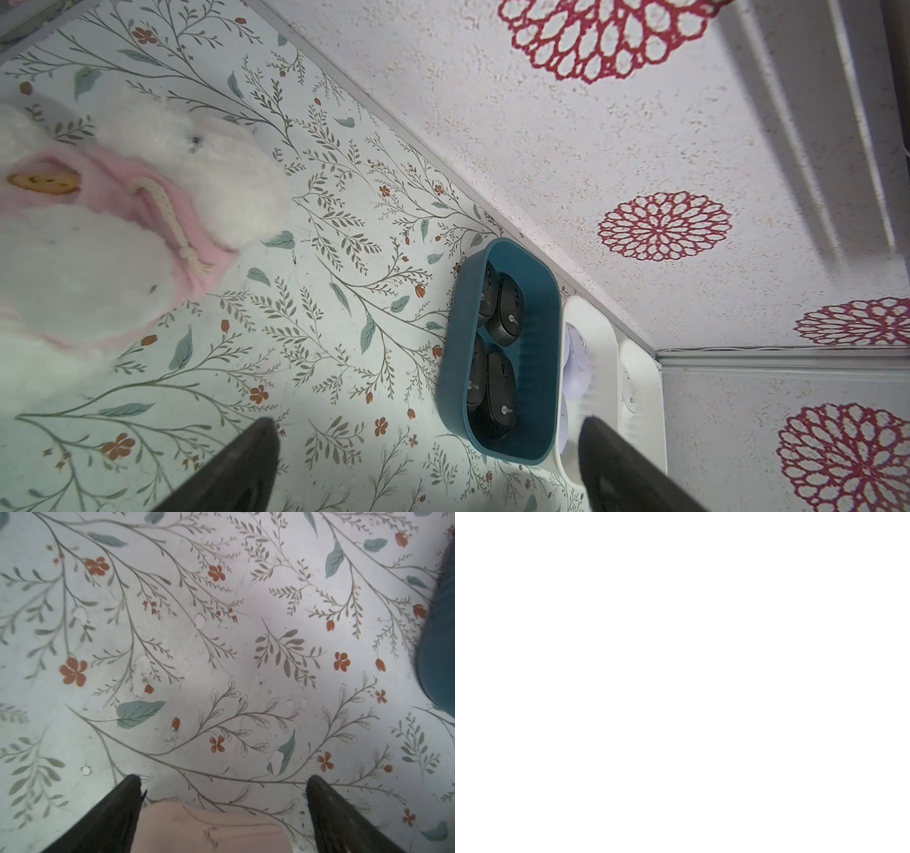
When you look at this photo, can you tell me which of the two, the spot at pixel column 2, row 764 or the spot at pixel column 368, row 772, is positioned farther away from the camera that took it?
The spot at pixel column 368, row 772

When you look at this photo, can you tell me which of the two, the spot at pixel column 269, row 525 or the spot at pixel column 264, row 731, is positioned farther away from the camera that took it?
The spot at pixel column 269, row 525

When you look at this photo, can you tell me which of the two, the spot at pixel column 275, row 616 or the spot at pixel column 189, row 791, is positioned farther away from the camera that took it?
The spot at pixel column 275, row 616

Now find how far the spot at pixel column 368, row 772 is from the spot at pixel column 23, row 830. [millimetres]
243 millimeters

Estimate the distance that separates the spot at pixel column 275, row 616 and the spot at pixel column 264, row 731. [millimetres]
90 millimeters

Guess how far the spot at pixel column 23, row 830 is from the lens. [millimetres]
114 millimeters

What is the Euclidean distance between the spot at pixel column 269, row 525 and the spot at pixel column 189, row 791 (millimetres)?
220 millimeters

